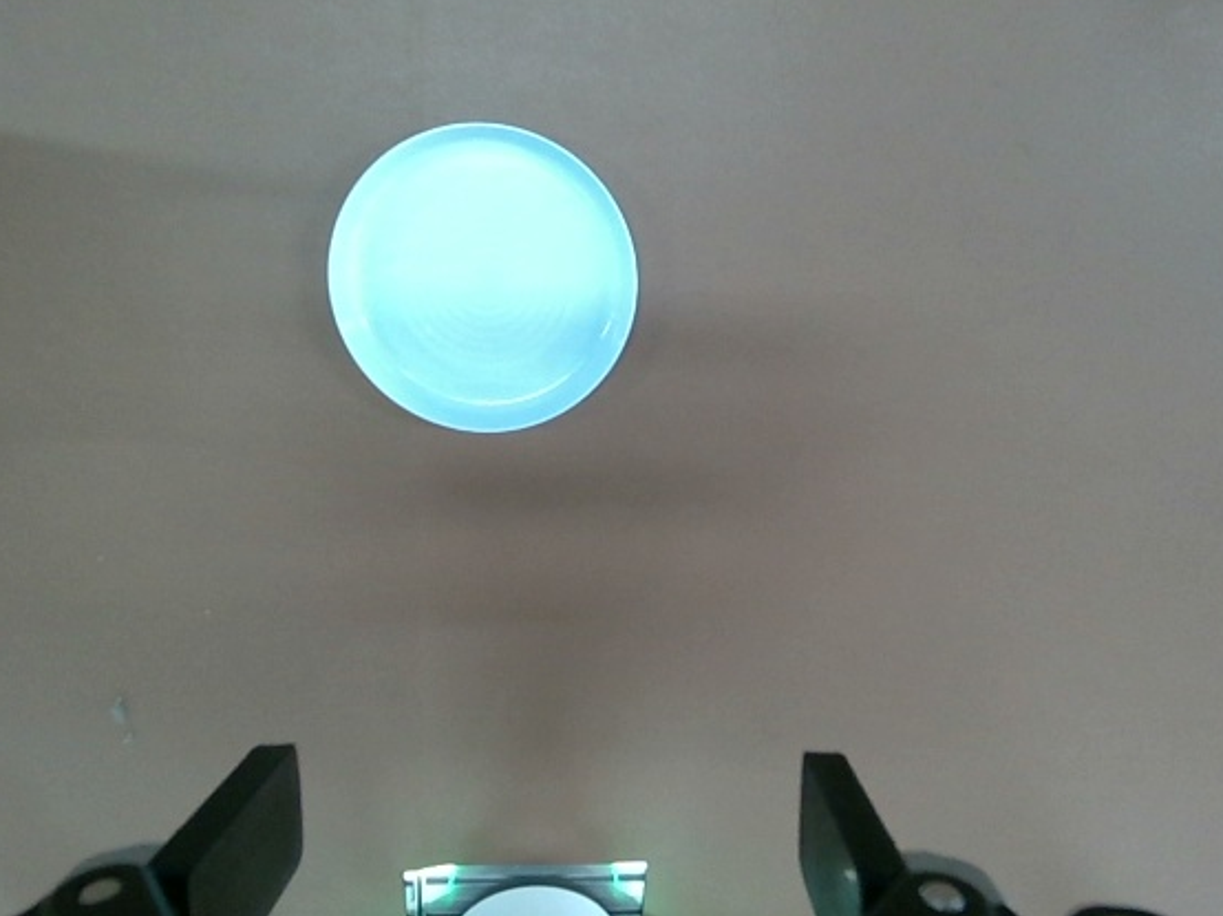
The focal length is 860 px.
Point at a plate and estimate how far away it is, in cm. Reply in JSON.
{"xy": [484, 272], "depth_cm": 52.9}
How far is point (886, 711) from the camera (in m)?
0.663
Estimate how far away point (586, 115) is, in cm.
50.6
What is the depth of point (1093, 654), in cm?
66.1
